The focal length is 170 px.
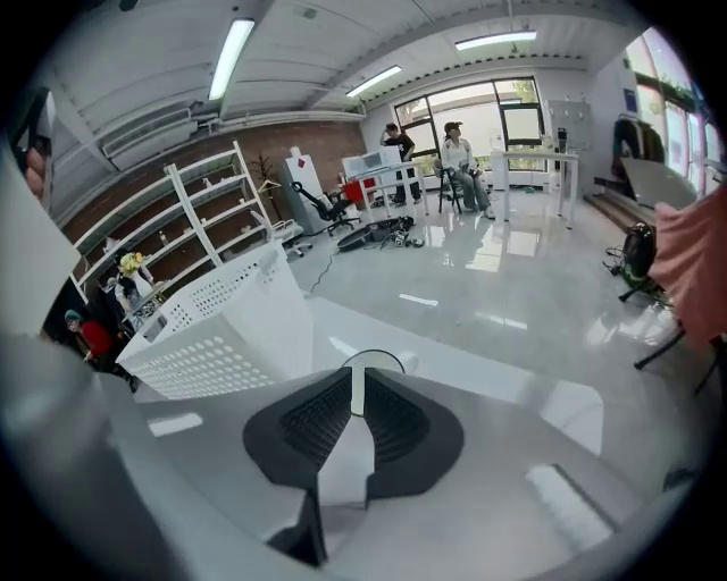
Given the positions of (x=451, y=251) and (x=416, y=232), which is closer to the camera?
(x=451, y=251)

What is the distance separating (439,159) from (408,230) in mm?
1311

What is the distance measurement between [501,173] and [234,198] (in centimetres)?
524.3

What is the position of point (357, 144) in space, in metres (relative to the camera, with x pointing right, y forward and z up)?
(-0.076, 4.125, 4.054)

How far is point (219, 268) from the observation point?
1.087 ft

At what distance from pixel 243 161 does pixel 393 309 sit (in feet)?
9.75

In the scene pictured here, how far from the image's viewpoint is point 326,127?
10.953 feet

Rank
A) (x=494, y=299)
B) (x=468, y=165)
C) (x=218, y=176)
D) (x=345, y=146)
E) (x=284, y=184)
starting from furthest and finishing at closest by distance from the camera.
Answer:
(x=345, y=146) → (x=284, y=184) → (x=218, y=176) → (x=468, y=165) → (x=494, y=299)

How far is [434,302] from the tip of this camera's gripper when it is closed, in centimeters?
96.3

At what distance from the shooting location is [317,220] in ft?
10.46

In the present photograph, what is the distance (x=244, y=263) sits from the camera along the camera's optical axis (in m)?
0.34

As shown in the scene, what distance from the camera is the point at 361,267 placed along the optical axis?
1.58 metres

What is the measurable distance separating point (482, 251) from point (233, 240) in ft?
10.39

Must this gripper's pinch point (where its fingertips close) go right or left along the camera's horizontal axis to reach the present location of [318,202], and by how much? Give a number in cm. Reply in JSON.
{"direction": "left", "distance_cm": 65.9}

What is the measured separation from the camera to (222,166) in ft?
6.78

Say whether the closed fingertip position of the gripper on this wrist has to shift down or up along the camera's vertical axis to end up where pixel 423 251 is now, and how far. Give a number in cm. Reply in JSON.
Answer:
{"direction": "up", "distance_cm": 36.2}

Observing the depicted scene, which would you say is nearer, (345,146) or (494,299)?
(494,299)

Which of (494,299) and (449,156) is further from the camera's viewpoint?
(449,156)

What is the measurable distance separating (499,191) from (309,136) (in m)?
4.33

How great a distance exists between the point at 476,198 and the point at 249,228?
3.53 meters

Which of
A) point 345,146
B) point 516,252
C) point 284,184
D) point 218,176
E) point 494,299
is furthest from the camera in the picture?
point 345,146

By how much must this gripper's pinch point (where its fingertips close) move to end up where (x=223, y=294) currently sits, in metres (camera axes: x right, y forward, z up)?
(-0.336, 0.257, 0.029)

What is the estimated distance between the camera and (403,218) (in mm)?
2088

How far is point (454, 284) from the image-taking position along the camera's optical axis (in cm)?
102.8

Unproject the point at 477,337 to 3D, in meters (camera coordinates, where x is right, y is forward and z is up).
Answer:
(0.549, 0.689, -0.246)

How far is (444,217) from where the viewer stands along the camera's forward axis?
210.9 cm

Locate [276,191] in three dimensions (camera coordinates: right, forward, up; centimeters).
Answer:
(-161.2, 288.7, 182.1)
